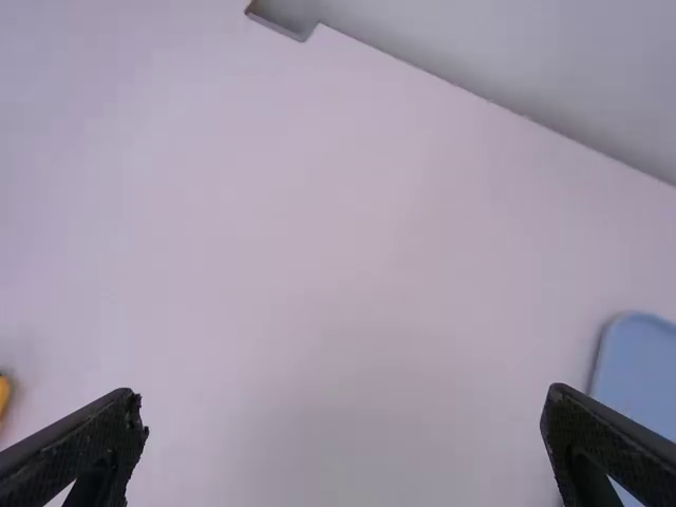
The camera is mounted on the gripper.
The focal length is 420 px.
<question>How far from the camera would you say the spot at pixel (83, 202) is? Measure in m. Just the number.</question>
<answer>0.307</answer>
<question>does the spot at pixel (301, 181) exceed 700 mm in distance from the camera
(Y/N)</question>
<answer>N</answer>
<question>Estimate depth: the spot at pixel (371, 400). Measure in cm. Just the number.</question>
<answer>28.6</answer>
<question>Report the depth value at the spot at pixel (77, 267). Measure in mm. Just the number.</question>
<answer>291</answer>
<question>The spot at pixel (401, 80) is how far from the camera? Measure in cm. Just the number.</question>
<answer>38.4</answer>
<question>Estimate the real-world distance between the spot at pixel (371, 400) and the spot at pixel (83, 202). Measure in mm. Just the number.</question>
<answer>256</answer>
